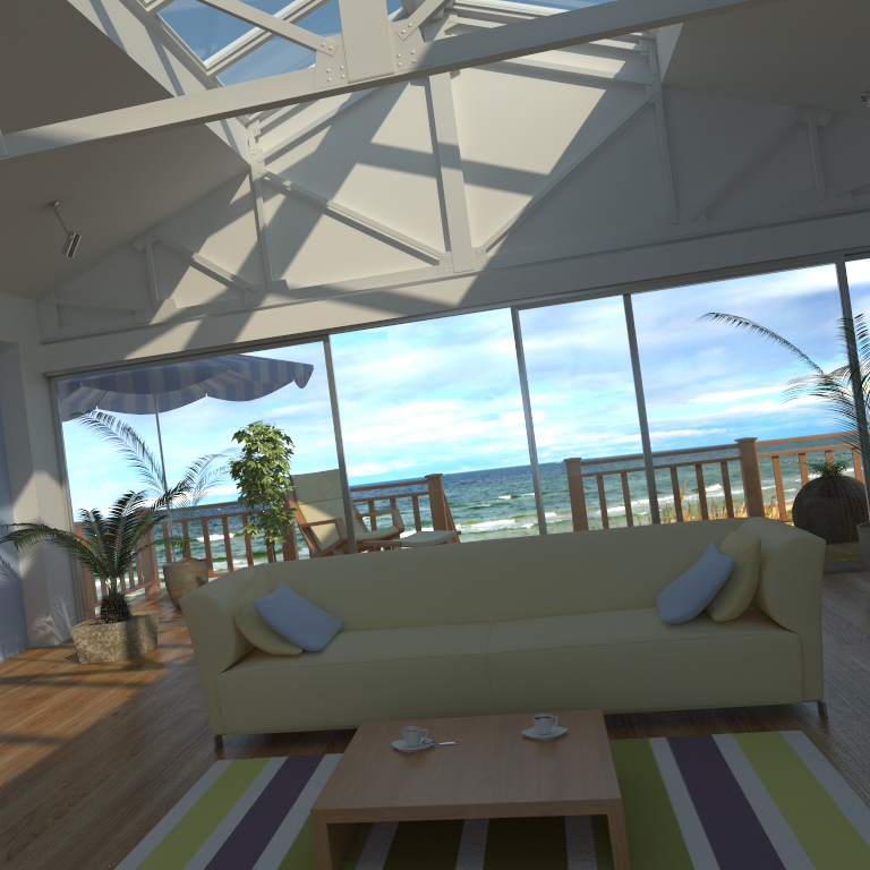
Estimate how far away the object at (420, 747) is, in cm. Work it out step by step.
Edge pixels: (392, 746), (435, 745)
Actual size ~ 13.3 cm
Size in the image = sqrt((435 - 392)**2 + (746 - 745)**2) = 43 px
Focal length ~ 1000 px
Distance from the camera = focal length * actual size / size in the image = 1000 * 13.3 / 43 = 309.3 cm
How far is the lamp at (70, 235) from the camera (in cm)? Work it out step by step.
Edge pixels: (55, 200), (74, 256)
Actual size ~ 36.6 cm
Size in the image = sqrt((74 - 55)**2 + (256 - 200)**2) = 59 px
Distance from the camera = focal length * actual size / size in the image = 1000 * 36.6 / 59 = 620.3 cm
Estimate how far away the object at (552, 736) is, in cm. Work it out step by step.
Edge pixels: (521, 732), (568, 729)
Actual size ~ 14.4 cm
Size in the image = sqrt((568 - 521)**2 + (732 - 729)**2) = 47 px
Distance from the camera = focal length * actual size / size in the image = 1000 * 14.4 / 47 = 306.4 cm
